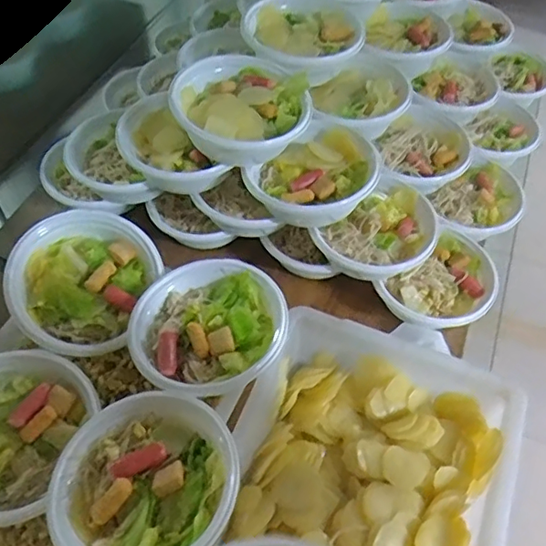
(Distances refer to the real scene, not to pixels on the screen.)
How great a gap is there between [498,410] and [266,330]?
28.4cm

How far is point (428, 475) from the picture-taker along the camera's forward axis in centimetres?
61.8

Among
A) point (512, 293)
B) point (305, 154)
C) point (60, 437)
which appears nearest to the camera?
point (60, 437)

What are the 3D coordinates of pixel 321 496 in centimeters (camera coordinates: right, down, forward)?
(5.2, 23.8, 60.0)

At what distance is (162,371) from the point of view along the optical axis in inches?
23.23

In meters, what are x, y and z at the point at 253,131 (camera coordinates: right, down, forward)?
(-0.024, -0.170, 0.676)

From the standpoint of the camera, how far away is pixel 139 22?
1.224 m

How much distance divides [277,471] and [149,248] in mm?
297

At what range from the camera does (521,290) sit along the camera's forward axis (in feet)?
7.254

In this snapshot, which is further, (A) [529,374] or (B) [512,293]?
(B) [512,293]

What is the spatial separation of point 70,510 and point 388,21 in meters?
0.832

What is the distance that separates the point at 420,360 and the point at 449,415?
78 millimetres

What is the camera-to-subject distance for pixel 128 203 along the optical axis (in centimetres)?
81.7

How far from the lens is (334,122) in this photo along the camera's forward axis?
74.0 centimetres

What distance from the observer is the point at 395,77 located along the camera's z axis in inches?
32.01

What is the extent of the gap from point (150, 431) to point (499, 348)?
4.263 feet

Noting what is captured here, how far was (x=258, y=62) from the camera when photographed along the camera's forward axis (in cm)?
72.1

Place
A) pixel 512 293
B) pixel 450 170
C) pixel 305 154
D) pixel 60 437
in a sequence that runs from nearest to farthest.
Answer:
pixel 60 437, pixel 305 154, pixel 450 170, pixel 512 293

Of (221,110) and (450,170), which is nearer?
(221,110)

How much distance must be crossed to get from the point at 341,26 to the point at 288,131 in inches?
8.66

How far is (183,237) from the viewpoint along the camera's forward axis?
807 millimetres

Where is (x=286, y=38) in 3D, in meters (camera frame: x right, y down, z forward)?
(0.018, -0.322, 0.774)
